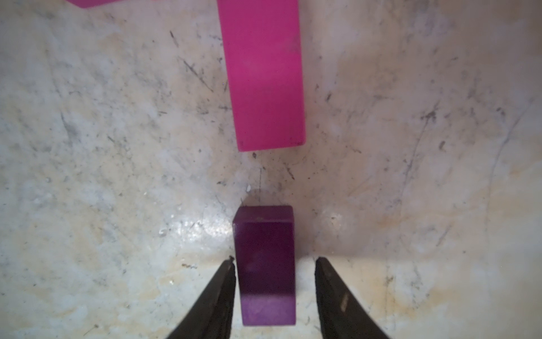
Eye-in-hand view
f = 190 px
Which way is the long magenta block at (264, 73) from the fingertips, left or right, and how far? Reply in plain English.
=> 0.4 cm left or so.
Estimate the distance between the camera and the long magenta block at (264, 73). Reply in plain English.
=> The long magenta block at (264, 73) sits about 7.5 cm away.
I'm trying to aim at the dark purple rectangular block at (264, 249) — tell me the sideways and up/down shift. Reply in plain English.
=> Translate 0.4 cm left and 1.7 cm up.
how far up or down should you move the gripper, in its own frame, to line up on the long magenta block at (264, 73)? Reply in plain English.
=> Moving 8.5 cm up aligns it.
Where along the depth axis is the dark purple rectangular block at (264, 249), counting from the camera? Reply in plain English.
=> The depth is 8.8 cm.
